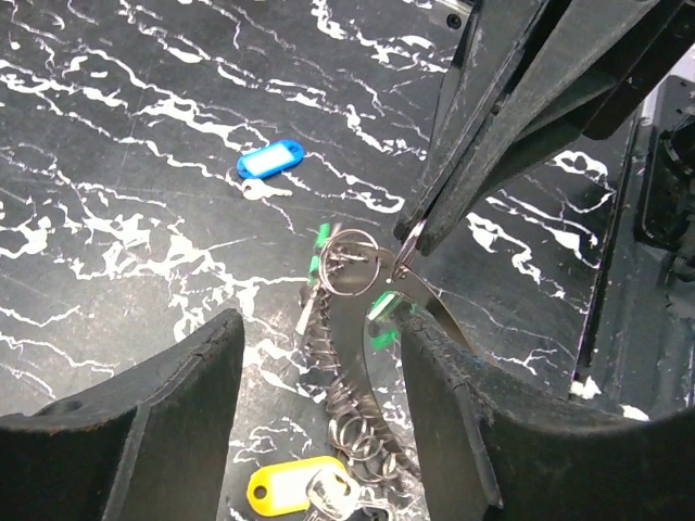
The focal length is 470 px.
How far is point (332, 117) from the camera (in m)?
0.35
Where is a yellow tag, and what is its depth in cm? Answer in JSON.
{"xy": [277, 496], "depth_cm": 22.0}
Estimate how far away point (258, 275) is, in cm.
28.0
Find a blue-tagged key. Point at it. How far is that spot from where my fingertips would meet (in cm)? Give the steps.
Where the fingertips would meet: at (320, 321), depth ≈ 14.9 cm
Blue-tagged key: at (277, 156), depth ≈ 31.8 cm
Forward = object depth - fingertip depth = 31.8 - 14.9 = 16.9 cm
Right of the fingertips ≈ -3.2 cm
Down from the fingertips ≈ -9.1 cm
Distance = √(forward² + right² + down²) = √(16.9² + (-3.2)² + (-9.1)²) = 19.5 cm
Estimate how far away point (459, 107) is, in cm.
12.1
